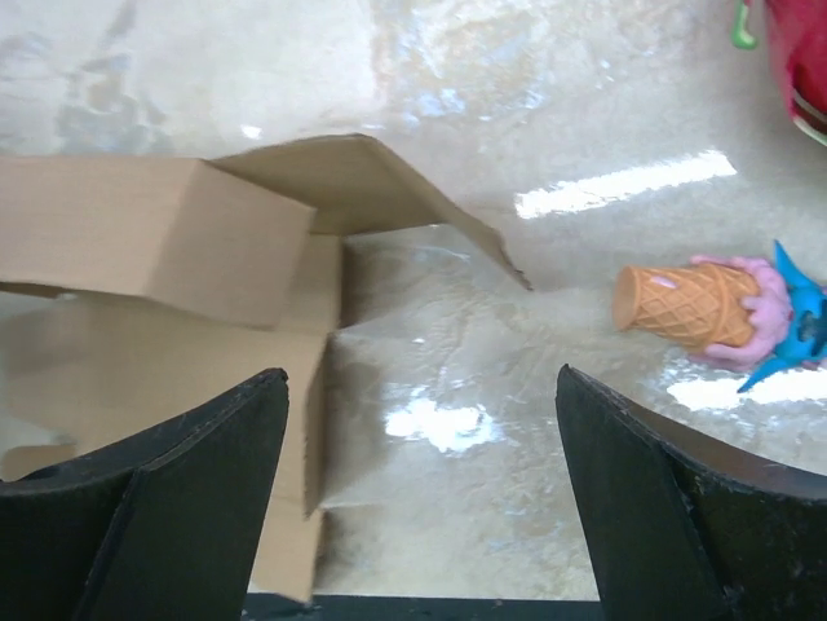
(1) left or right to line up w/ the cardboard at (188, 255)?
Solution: Left
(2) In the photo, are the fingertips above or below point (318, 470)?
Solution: Above
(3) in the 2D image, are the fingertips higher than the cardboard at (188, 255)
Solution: No
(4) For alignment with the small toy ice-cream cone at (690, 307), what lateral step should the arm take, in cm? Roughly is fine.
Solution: 9 cm right
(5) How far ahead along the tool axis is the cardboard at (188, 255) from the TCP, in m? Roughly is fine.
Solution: 0.03 m
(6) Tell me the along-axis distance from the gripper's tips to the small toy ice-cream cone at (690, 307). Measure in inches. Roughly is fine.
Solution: 1 in
